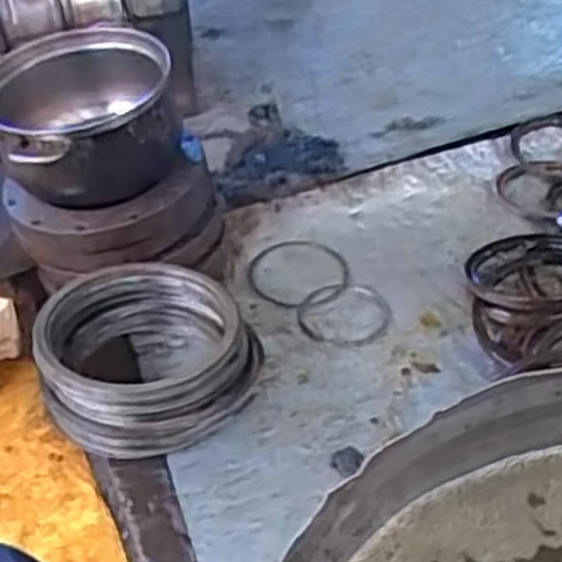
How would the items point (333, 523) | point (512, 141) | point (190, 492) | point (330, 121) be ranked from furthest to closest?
1. point (330, 121)
2. point (512, 141)
3. point (190, 492)
4. point (333, 523)

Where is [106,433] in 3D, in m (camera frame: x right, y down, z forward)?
(-0.176, 0.154, 0.905)

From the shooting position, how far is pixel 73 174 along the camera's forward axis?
1001 millimetres

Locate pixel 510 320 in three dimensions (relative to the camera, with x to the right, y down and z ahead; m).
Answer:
(0.278, 0.047, 1.054)

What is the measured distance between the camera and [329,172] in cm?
134.7

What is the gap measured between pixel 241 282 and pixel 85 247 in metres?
0.221

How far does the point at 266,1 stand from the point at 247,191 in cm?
79.1

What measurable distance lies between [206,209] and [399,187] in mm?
328

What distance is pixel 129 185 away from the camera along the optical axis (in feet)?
3.379

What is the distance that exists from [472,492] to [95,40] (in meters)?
0.807

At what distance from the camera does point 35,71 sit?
3.694ft

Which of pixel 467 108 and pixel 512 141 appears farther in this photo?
pixel 467 108

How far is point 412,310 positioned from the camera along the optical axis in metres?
1.122

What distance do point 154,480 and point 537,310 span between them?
1.607 feet

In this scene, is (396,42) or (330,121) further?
(396,42)

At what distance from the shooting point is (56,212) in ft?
3.518

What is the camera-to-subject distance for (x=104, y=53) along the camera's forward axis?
111.5cm

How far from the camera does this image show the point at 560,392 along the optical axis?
1.788ft

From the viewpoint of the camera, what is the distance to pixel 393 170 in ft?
4.262

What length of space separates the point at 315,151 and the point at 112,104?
337 mm

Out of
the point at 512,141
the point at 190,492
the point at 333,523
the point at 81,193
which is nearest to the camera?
the point at 333,523

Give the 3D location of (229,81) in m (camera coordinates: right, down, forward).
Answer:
(-0.092, -0.363, 1.638)

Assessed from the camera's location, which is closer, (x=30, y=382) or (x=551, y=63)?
(x=30, y=382)
